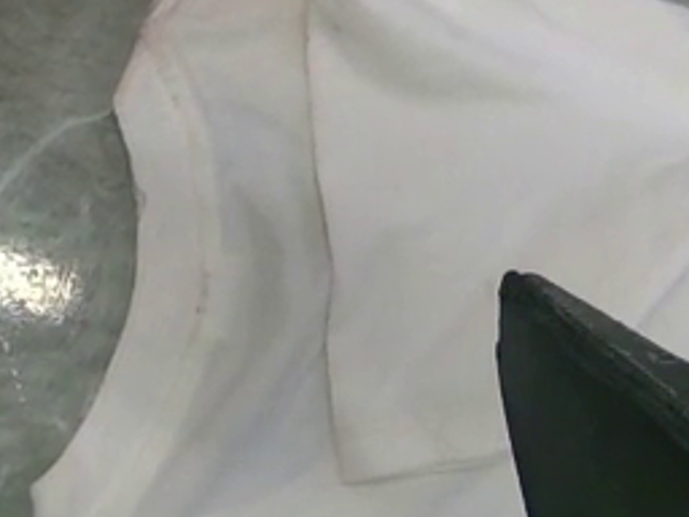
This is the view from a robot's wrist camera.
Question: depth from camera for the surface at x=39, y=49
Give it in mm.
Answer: about 348 millimetres

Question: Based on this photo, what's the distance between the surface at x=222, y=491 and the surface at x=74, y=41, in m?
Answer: about 0.159 metres

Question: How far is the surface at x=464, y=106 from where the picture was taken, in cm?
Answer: about 38.8 centimetres

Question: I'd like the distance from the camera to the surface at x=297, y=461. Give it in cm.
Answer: about 35.6 centimetres

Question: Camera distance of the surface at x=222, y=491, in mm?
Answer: about 346 millimetres

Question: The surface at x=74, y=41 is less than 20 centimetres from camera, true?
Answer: no

